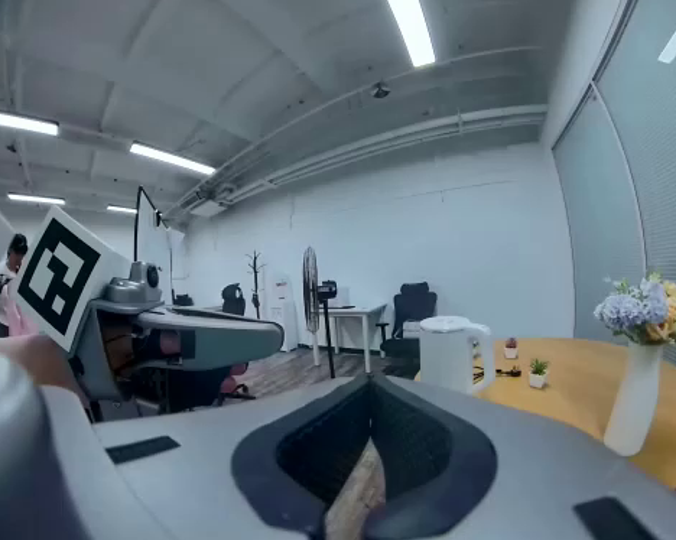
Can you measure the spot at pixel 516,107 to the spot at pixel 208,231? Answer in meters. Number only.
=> 6.49
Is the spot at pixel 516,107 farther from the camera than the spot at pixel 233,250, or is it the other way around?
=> spot at pixel 233,250
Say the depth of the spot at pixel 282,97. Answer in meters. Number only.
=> 2.55
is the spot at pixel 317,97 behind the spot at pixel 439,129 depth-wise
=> yep
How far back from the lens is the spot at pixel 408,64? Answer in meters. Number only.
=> 1.93
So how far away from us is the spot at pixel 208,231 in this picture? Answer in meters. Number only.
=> 5.38
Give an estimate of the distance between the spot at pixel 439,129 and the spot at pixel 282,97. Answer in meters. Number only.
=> 2.13
